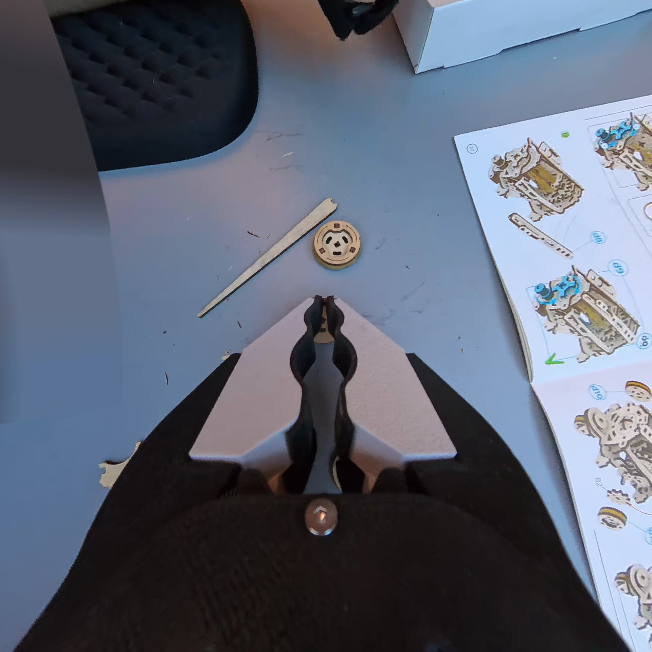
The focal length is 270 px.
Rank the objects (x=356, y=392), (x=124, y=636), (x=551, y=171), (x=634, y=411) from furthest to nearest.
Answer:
(x=551, y=171) > (x=634, y=411) > (x=356, y=392) > (x=124, y=636)

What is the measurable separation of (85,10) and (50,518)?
0.298 meters

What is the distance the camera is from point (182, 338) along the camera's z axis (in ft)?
0.517

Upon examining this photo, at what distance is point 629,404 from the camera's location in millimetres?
141

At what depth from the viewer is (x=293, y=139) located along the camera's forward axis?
174mm

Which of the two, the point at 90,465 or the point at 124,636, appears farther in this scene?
the point at 90,465

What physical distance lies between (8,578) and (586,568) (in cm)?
29.2

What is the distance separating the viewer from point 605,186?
0.528ft

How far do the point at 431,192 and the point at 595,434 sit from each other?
6.17 inches

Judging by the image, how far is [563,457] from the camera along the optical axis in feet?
0.454

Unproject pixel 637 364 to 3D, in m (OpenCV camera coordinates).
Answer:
(0.165, 0.021, 0.145)

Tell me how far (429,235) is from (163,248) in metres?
0.160

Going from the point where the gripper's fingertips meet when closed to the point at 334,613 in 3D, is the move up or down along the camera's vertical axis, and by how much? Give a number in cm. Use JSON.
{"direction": "down", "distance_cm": 5.5}

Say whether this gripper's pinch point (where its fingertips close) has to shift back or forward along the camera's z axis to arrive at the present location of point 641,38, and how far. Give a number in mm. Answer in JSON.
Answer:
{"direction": "forward", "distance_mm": 22}

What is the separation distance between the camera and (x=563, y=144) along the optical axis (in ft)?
0.545

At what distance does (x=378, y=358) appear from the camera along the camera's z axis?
0.094 meters

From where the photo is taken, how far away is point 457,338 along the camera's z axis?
15.3cm

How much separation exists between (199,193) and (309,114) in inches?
3.41

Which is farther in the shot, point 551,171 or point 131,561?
point 551,171

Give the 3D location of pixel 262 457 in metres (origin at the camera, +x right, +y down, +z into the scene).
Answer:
(-0.015, 0.032, 0.066)

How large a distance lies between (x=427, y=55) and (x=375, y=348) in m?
0.189

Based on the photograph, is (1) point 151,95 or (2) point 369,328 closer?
(2) point 369,328

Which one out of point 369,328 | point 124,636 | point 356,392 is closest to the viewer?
point 124,636

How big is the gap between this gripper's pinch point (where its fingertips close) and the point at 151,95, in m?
0.158

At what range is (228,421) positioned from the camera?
72mm

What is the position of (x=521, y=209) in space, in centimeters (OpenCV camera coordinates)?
(11.5, -6.8, 16.1)

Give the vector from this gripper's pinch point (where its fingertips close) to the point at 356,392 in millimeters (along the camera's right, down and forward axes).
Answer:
(11, 33, -72)
